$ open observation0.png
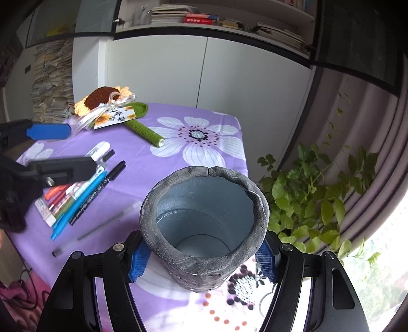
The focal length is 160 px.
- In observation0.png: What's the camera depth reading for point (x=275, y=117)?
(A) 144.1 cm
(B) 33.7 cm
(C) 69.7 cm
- (C) 69.7 cm
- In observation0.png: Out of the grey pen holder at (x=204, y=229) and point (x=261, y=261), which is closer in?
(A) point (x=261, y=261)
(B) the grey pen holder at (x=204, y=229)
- (A) point (x=261, y=261)
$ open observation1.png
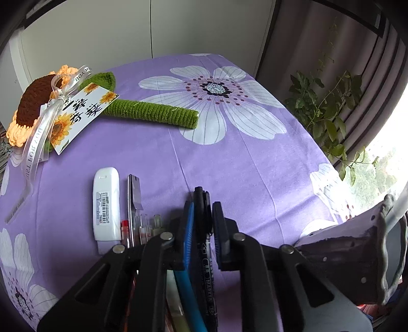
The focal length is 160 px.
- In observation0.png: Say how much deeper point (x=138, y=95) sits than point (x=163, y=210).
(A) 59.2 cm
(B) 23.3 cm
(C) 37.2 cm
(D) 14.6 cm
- (A) 59.2 cm
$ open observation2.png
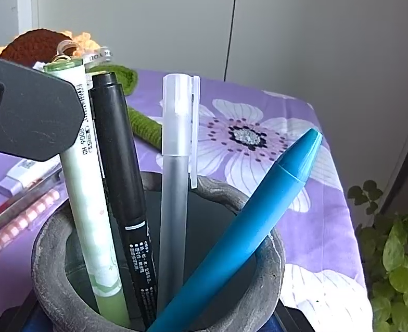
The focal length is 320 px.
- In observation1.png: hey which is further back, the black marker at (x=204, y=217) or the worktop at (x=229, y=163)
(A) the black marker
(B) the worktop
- (B) the worktop
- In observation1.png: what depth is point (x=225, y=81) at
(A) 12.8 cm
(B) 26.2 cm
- (B) 26.2 cm
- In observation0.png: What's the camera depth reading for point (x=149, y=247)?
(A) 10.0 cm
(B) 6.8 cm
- (B) 6.8 cm
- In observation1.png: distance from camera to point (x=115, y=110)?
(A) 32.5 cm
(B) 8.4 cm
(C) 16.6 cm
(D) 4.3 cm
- (C) 16.6 cm
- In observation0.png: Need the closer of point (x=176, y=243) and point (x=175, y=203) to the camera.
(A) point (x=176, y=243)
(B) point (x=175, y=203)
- (B) point (x=175, y=203)
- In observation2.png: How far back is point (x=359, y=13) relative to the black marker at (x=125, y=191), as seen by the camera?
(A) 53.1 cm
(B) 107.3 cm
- (A) 53.1 cm
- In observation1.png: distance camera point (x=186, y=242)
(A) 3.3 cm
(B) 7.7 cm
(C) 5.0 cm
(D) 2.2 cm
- (B) 7.7 cm
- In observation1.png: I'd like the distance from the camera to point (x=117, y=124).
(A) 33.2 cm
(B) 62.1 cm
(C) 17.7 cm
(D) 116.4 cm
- (C) 17.7 cm
